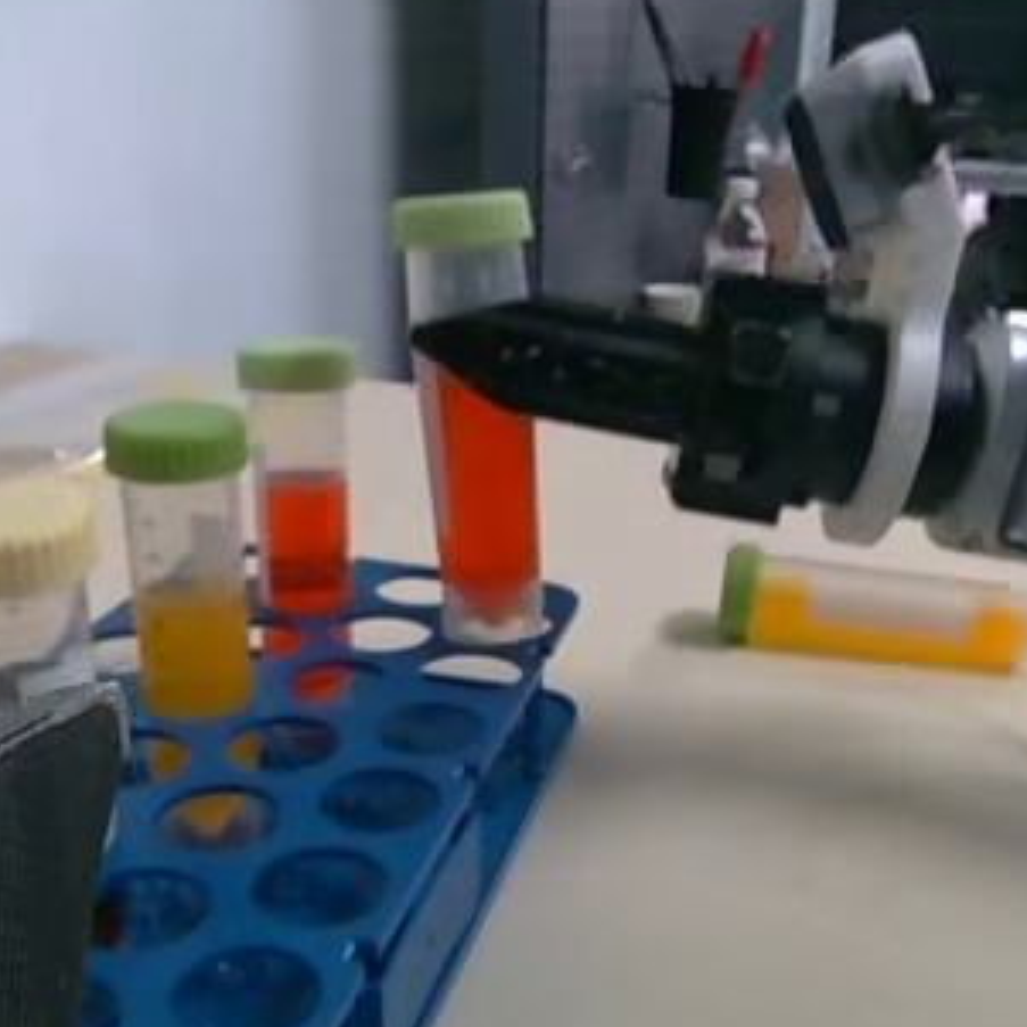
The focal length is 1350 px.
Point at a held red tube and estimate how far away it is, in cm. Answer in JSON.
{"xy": [482, 421], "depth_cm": 35.5}
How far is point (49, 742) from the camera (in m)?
0.09
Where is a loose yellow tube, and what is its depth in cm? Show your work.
Position in the image: (875, 609)
Edge pixels: (876, 662), (891, 571)
Apparent size = √((891 − 876)² + (662 − 571)²) = 92 px
Physical size ≈ 3.2 cm
Distance = focal length × physical size ÷ apparent size = 1350 × 3.2 ÷ 92 = 47.0 cm
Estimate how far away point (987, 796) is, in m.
0.38
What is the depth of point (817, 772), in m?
0.40
